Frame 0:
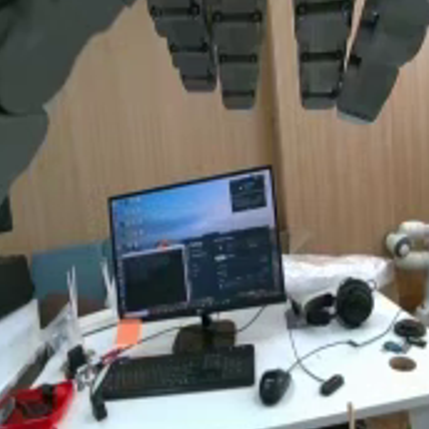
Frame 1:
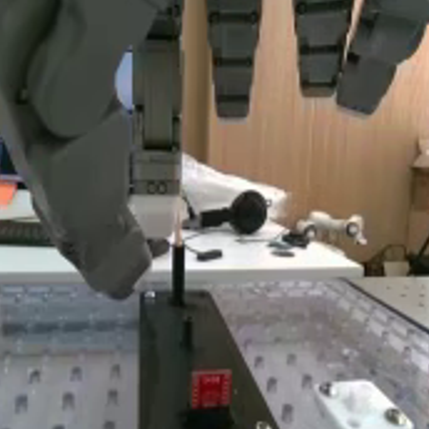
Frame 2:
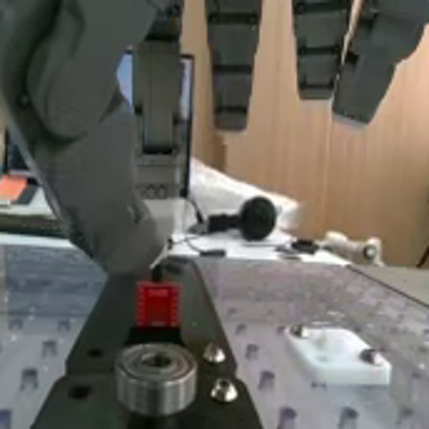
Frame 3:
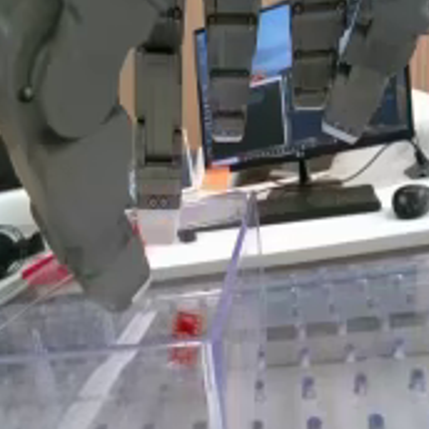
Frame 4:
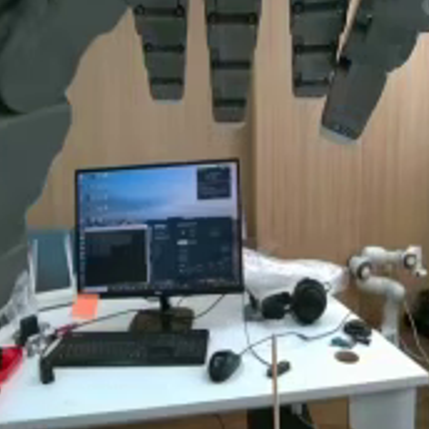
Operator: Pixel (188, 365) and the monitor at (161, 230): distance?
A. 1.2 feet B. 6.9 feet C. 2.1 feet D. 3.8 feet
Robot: A
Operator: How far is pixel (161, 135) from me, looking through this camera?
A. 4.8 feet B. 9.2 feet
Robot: B
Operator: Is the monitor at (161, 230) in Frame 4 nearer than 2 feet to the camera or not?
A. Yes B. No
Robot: B
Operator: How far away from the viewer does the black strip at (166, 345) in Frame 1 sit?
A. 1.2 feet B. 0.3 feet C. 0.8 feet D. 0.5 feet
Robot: C
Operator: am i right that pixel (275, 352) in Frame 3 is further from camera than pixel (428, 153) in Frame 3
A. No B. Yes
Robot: A
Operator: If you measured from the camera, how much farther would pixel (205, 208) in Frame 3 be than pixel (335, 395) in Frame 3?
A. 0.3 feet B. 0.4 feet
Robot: B
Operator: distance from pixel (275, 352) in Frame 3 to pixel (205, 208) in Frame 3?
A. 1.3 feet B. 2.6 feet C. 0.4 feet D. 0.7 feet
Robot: C
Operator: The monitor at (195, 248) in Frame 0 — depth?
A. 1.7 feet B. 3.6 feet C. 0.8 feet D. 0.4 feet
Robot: B
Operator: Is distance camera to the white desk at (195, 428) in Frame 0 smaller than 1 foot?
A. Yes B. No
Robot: B
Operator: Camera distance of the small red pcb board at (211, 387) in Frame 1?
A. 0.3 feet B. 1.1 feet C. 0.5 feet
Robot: C
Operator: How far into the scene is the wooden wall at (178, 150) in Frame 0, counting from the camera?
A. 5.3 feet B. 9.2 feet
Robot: B
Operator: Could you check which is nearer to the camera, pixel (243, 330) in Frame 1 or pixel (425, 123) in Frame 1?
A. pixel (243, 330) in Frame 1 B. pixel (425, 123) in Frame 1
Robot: A
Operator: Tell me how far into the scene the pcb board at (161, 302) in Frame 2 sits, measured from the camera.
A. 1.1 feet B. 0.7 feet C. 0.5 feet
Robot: C
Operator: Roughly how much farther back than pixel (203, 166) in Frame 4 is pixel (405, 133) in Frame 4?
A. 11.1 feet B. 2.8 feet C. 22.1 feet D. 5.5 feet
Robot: D
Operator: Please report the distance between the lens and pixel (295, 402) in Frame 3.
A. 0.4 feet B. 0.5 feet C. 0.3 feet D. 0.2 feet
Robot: B
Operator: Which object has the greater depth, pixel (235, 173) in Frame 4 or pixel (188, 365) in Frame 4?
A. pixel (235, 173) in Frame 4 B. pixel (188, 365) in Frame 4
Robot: A
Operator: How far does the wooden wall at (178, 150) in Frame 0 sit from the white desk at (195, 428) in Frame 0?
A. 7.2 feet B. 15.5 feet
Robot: A
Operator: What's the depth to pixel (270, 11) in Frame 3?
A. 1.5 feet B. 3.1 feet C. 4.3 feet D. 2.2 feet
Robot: B
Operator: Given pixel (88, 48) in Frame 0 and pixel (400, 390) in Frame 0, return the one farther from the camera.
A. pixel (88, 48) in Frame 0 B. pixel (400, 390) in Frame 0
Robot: A
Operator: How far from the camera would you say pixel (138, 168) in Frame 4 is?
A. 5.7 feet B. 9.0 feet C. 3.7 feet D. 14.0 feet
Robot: C
